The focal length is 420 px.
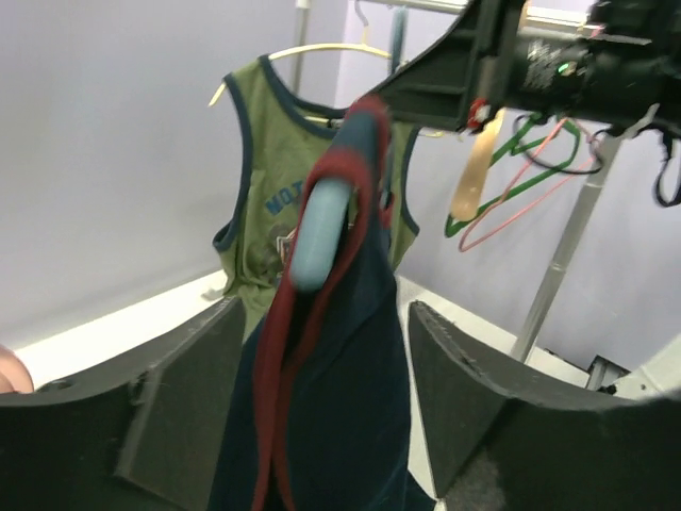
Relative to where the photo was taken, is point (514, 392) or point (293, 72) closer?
point (514, 392)

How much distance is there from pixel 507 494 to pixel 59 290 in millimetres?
793

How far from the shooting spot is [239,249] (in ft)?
2.29

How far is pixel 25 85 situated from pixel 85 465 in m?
0.65

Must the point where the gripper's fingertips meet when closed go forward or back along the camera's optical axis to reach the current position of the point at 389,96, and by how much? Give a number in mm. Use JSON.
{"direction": "forward", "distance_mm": 171}

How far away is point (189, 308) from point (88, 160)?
0.30 m

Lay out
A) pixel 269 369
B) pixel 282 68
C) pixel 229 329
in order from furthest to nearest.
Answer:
pixel 282 68 → pixel 269 369 → pixel 229 329

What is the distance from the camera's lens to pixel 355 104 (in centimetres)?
21.9

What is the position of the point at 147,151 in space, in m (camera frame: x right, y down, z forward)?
(-0.321, -0.183, 0.700)

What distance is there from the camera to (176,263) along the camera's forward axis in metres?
0.85

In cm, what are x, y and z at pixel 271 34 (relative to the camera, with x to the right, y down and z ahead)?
(-12.6, -42.8, 78.9)

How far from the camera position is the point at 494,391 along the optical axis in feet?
0.23

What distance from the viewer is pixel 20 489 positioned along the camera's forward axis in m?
0.05

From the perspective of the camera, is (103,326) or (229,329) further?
(103,326)

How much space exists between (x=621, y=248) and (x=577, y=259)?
0.08 meters

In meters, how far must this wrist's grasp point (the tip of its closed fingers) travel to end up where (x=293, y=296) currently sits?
0.01

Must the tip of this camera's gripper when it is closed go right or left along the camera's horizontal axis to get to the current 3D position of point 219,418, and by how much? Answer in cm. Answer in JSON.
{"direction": "left", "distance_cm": 3.0}

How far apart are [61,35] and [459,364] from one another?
2.194ft

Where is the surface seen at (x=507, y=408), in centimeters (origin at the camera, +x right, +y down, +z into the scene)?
(2.5, 2.2, 6.1)

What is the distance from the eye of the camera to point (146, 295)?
0.81 meters

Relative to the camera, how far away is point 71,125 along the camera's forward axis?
1.944 ft

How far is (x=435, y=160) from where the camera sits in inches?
35.84

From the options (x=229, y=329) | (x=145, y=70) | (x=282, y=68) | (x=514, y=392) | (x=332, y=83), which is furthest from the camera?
(x=332, y=83)

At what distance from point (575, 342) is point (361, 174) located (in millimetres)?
839

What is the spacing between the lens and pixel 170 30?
64.3 cm

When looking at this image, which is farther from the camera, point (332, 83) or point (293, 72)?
point (332, 83)

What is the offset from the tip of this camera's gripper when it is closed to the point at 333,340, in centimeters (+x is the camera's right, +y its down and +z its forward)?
(0.3, 1.5, 2.0)
